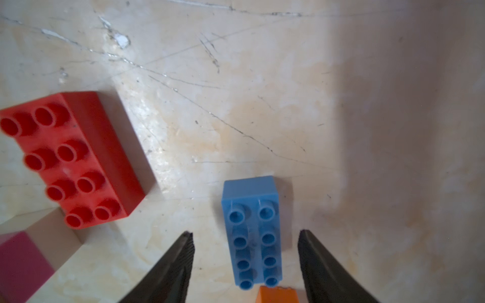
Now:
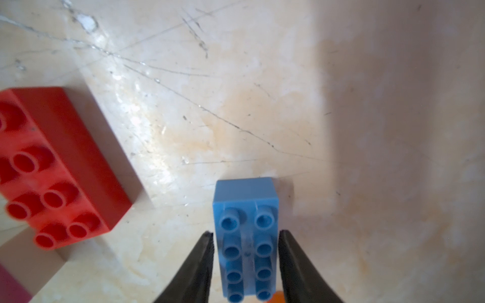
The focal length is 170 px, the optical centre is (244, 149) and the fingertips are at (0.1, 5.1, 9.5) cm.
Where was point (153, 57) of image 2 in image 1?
[173, 70]
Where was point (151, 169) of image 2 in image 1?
[165, 165]
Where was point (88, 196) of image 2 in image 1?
[112, 185]
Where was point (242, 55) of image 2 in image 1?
[248, 72]
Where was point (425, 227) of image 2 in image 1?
[409, 233]
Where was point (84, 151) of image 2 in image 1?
[110, 146]
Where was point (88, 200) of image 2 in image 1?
[112, 188]
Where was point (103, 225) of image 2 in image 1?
[122, 210]
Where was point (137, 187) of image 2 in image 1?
[151, 180]
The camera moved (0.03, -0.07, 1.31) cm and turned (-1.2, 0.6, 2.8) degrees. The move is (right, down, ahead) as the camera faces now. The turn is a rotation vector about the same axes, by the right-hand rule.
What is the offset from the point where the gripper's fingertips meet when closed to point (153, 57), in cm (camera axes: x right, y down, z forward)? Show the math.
Same point in image 1: (173, 70)
Lens distortion: small
With the camera's turn undone = (173, 70) rotated by (1.2, -0.6, -2.8) degrees = (166, 69)
Disparity in x = 166 - 153 = 13 px
Pixels from centre = 166 - 244 = -78 px
Depth = (focal length * move right - pixels from centre * move ahead) / disparity = (170 * 0.03 - (-78) * 1.31) / 13 = (5.1 - (-102.18)) / 13 = 107.28 / 13 = 8.3 cm
Right of the camera ≈ -4.4 cm
Down from the camera ≈ -4.2 cm
Offset = (right, down, depth) - fingertips = (-4.4, -4.2, 8.3) - (0.1, 5.1, 9.5) = (-4.5, -9.3, -1.2) cm
If I closed now, would that point be between the fingertips? no
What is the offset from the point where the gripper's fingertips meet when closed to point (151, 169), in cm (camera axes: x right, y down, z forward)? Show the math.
Same point in image 1: (165, 165)
Lens distortion: small
With the camera's turn undone = (165, 165) rotated by (1.2, -0.6, -2.8) degrees = (164, 165)
Disparity in x = 164 - 151 = 13 px
Pixels from centre = 164 - 244 = -80 px
Depth = (focal length * move right - pixels from centre * move ahead) / disparity = (170 * 0.03 - (-80) * 1.31) / 13 = (5.1 - (-104.8)) / 13 = 109.9 / 13 = 8.5 cm
Right of the camera = (x - centre x) * depth / focal length = (151 - 244) * 8.5 / 170 = -4.7 cm
Down from the camera = (y - centre y) * depth / focal length = (169 - 149) * 8.5 / 170 = 1.0 cm
Offset = (right, down, depth) - fingertips = (-4.7, 1.0, 8.5) - (0.1, 5.1, 9.5) = (-4.8, -4.1, -1.0) cm
If I closed now, would that point be between the fingertips? no
